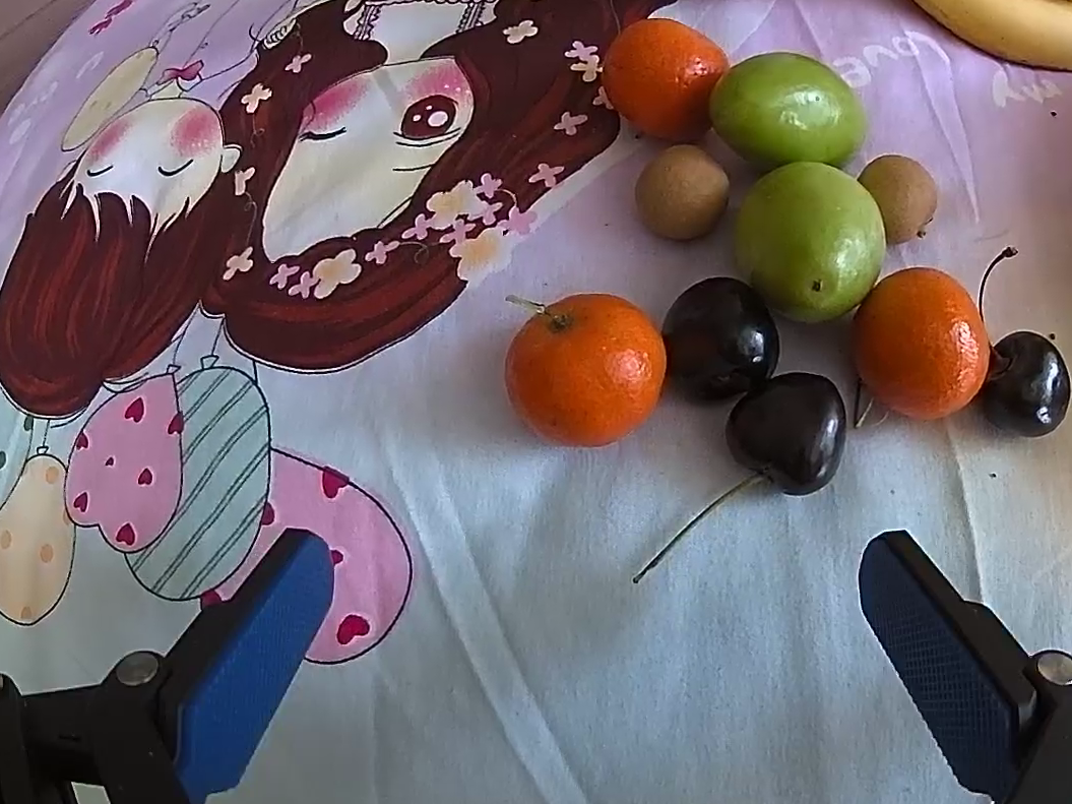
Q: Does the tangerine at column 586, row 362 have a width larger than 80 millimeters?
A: No
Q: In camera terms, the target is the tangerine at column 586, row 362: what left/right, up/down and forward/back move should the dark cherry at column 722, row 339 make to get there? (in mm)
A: 32 millimeters to the left / 5 millimeters down / 10 millimeters back
